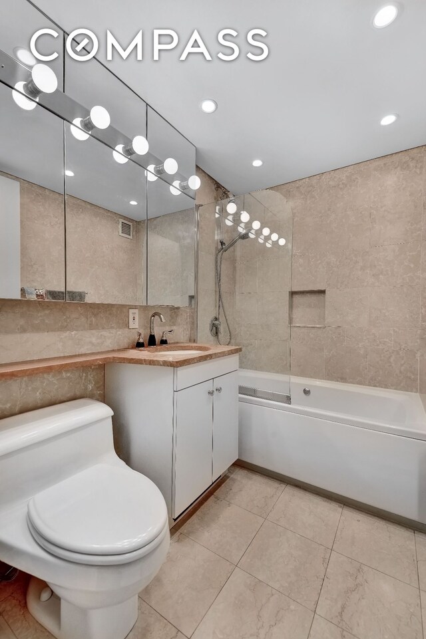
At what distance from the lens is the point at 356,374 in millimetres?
2322

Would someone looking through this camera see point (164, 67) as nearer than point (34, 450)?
No

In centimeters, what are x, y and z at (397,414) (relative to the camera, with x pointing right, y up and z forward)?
(136, -71, 200)

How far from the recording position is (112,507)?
933mm

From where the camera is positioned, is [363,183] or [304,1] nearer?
[304,1]

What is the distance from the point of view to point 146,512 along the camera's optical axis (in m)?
0.91

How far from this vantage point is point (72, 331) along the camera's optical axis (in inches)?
54.4

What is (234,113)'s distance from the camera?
167cm

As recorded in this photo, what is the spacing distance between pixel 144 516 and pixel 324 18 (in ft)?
6.77

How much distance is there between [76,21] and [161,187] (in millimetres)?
794

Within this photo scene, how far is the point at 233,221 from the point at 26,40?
5.16ft

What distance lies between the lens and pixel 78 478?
1.11 metres

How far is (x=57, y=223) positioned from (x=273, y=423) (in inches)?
68.4

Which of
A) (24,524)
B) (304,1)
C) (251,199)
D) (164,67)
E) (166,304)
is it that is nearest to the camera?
(24,524)

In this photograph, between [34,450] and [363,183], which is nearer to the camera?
[34,450]

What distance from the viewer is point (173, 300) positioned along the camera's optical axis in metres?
1.95

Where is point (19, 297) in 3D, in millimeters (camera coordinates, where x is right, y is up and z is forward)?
(-798, 91, 1113)

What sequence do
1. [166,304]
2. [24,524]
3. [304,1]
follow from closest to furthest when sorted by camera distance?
[24,524], [304,1], [166,304]

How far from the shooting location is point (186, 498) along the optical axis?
1.40 m

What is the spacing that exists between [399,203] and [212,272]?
1597mm

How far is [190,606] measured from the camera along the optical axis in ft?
3.49

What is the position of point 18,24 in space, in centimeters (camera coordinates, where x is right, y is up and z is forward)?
(-80, 121, 111)

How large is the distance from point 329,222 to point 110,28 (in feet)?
6.55
